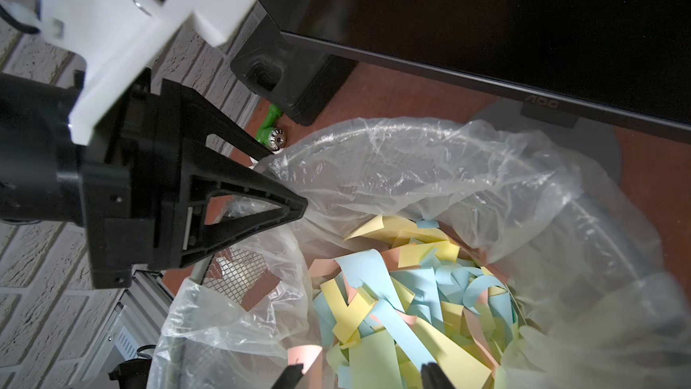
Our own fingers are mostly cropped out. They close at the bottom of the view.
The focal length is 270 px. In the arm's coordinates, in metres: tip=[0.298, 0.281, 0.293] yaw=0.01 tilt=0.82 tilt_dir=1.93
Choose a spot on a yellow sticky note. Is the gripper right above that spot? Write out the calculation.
Yellow sticky note: at (467, 374)
Going straight down, the gripper lands at: (424, 344)
Offset right in the picture ≈ 0.033 m
Offset up in the picture ≈ -0.019 m
Picture right, in the arm's axes = (cos(yaw), sin(yaw)) = (cos(0.01), sin(0.01)) = (1.000, 0.010)
Picture up, in the arm's axes = (-sin(yaw), cos(yaw)) = (-0.010, 1.000)
Move = offset right × picture right + offset up × picture up = 0.033 × (1.000, 0.010) + (-0.019) × (-0.010, 1.000) = (0.033, -0.019) m
New position = tip + move = (0.298, 0.281) + (0.033, -0.019) = (0.331, 0.262) m
Length of the move = √(0.033² + (-0.019)²) = 0.038 m
Lined up (within 0.02 m)? 0.038 ≥ 0.02, so no
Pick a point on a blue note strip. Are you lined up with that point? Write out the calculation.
Blue note strip: at (395, 325)
Going straight down, the gripper lands at: (424, 344)
Offset right in the picture ≈ -0.024 m
Offset up in the picture ≈ 0.013 m
Picture right, in the arm's axes = (cos(yaw), sin(yaw)) = (cos(0.01), sin(0.01)) = (1.000, 0.010)
Picture up, in the arm's axes = (-sin(yaw), cos(yaw)) = (-0.010, 1.000)
Move = offset right × picture right + offset up × picture up = -0.024 × (1.000, 0.010) + 0.013 × (-0.010, 1.000) = (-0.024, 0.013) m
New position = tip + move = (0.298, 0.281) + (-0.024, 0.013) = (0.274, 0.294) m
Length of the move = √((-0.024)² + 0.013²) = 0.027 m
Lined up (within 0.02 m)? 0.027 ≥ 0.02, so no
